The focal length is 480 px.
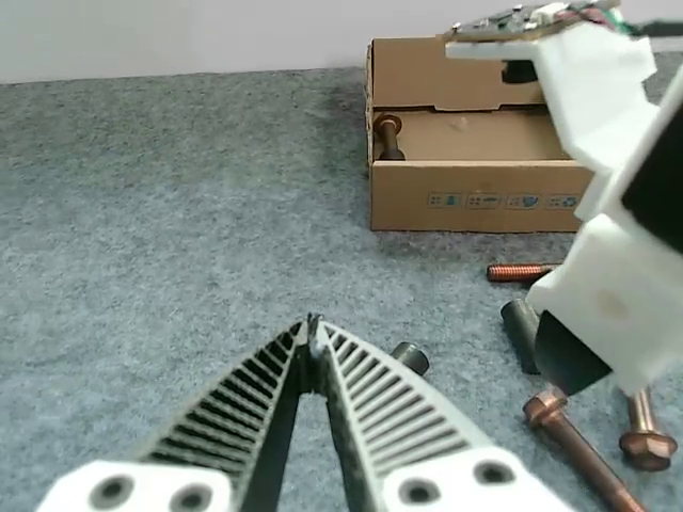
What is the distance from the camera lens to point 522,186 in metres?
0.268

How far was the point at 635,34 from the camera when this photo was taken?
0.442 ft

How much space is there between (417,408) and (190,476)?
44mm

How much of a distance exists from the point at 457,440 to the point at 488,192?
0.207m

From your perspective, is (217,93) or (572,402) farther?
(217,93)

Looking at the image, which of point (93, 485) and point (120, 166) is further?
point (120, 166)

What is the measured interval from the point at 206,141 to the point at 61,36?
0.580 ft

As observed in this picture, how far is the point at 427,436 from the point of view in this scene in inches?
3.46

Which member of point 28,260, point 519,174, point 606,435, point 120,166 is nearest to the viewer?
point 606,435

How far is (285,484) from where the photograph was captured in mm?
201

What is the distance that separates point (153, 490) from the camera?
70mm

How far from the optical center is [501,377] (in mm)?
232

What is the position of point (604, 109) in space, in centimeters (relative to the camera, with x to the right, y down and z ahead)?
(7.4, -4.1, 13.6)

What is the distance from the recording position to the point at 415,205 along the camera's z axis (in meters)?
0.282

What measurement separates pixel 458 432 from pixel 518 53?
0.108 metres

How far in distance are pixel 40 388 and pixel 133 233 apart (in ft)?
0.350

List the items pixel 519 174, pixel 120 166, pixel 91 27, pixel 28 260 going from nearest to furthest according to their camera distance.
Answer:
pixel 519 174 < pixel 28 260 < pixel 120 166 < pixel 91 27

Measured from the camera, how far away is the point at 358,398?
0.328 feet

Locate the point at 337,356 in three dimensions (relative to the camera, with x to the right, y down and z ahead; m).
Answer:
(-0.001, 0.024, 0.115)

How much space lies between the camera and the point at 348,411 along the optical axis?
0.097 meters

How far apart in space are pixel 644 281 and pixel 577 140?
0.147 feet

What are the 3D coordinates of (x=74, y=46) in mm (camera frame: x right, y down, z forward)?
(-233, -182, 421)

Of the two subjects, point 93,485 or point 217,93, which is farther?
point 217,93
